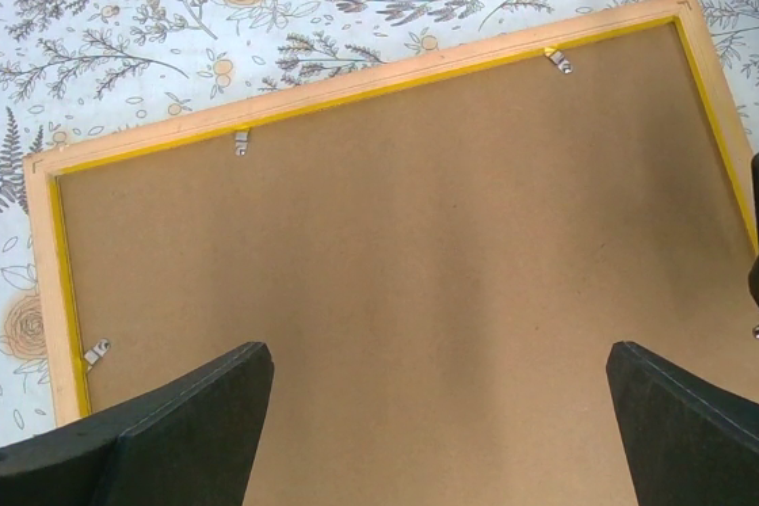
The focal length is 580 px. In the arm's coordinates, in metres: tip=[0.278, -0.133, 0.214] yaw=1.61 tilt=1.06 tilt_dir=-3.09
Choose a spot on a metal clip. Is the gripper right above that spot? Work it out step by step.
Metal clip: at (555, 52)
Spot straight below the gripper: (451, 368)
Offset right in the picture ≈ 0.067 m
Offset up in the picture ≈ 0.204 m
Picture right, in the arm's axes = (cos(yaw), sin(yaw)) = (cos(1.61), sin(1.61)) = (-0.039, 0.999)
Picture up, in the arm's axes = (-sin(yaw), cos(yaw)) = (-0.999, -0.039)
Move = offset right × picture right + offset up × picture up = 0.067 × (-0.039, 0.999) + 0.204 × (-0.999, -0.039) = (-0.206, 0.059) m
Target = tip + move = (0.278, -0.133) + (-0.206, 0.059) = (0.072, -0.074) m
Length of the move = √((-0.206)² + 0.059²) = 0.214 m
Lined up (within 0.02 m)? 0.214 ≥ 0.02, so no
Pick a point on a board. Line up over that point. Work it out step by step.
Board: at (470, 220)
Spot straight below the gripper: (451, 368)
Offset right in the picture ≈ 0.012 m
Offset up in the picture ≈ 0.091 m
Picture right, in the arm's axes = (cos(yaw), sin(yaw)) = (cos(1.61), sin(1.61)) = (-0.039, 0.999)
Picture up, in the arm's axes = (-sin(yaw), cos(yaw)) = (-0.999, -0.039)
Move = offset right × picture right + offset up × picture up = 0.012 × (-0.039, 0.999) + 0.091 × (-0.999, -0.039) = (-0.091, 0.008) m
Target = tip + move = (0.278, -0.133) + (-0.091, 0.008) = (0.187, -0.125) m
Length of the move = √((-0.091)² + 0.008²) = 0.091 m
Lined up before moving (within 0.02 m)? 0.091 ≥ 0.02, so no
